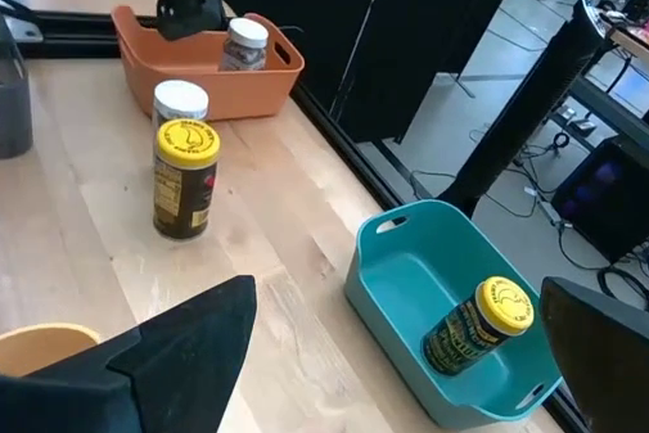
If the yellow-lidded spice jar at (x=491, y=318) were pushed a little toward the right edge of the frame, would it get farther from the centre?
yes

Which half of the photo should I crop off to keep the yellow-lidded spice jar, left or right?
left

